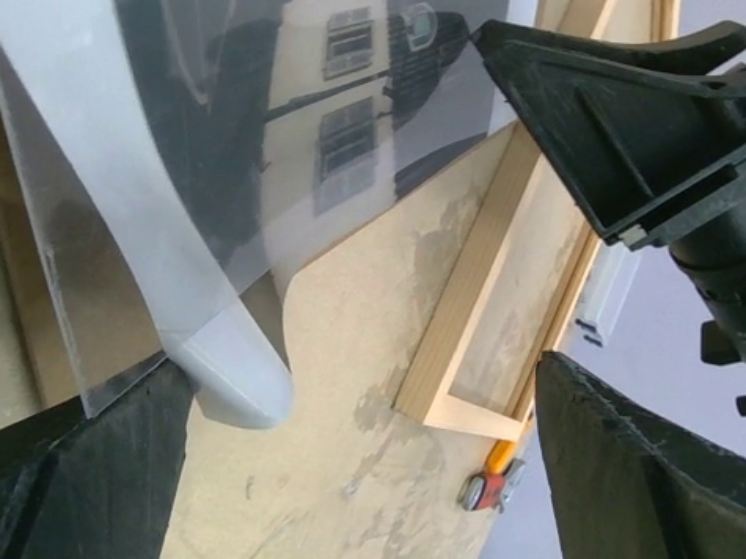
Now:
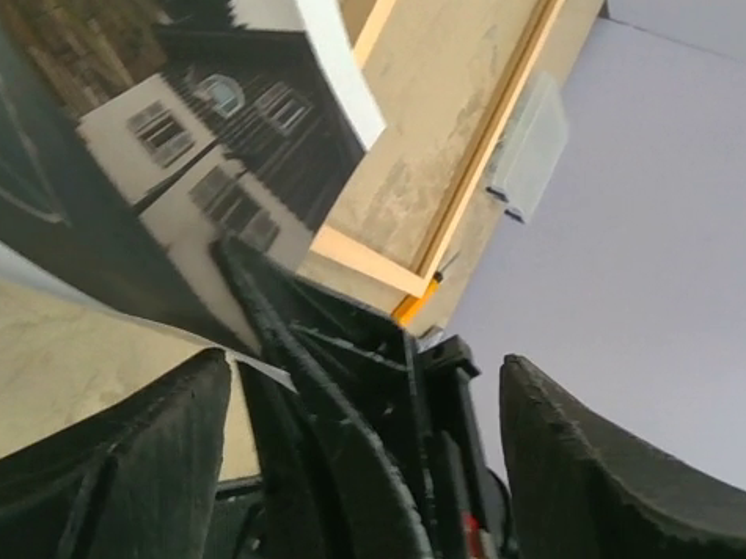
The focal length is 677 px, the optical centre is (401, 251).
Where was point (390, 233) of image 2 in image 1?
[496, 382]
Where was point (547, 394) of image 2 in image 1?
on the gripper
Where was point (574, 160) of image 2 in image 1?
[641, 275]
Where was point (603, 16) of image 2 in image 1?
hidden
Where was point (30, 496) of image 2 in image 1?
on the gripper
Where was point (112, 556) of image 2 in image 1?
on the gripper
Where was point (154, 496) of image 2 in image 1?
on the gripper
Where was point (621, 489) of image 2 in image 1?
on the gripper
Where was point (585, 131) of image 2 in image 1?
hidden
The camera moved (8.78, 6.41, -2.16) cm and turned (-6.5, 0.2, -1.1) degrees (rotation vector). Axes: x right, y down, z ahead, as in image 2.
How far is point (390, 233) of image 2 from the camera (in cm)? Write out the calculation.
In image 1: (496, 382)
Lens distortion: small
Without the rotation = (496, 382) rotated by (6.5, -0.2, 1.1) degrees = (490, 305)
Disparity in x = 490 − 390 = 100 px
Pixels from centre = 490 − 401 = 89 px
Depth = (focal length × move right − pixels from centre × move ahead) ÷ disparity = (677 × 8.78 − 89 × (-2.16)) ÷ 100 = (5944.06 − (-192.24)) ÷ 100 = 6136.3 ÷ 100 = 61.4 cm
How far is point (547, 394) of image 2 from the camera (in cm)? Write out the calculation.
In image 1: it moves with the camera, so can't triangulate
Estimated depth ≈ 11.3 cm
